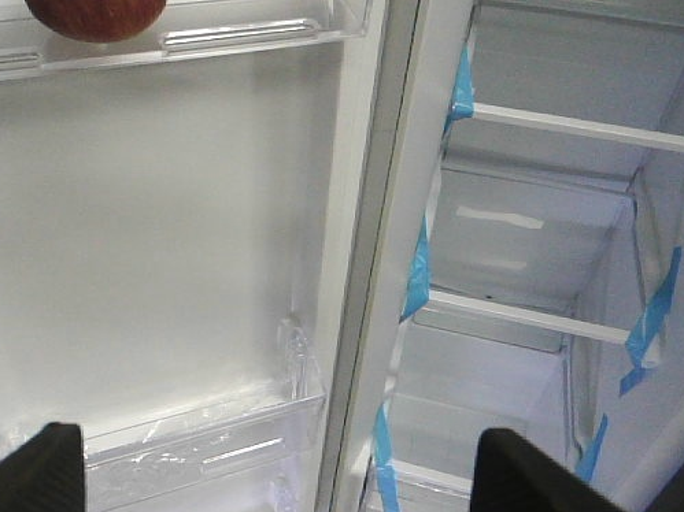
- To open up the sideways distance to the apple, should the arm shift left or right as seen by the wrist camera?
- Right.
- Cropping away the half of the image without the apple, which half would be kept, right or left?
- Left.
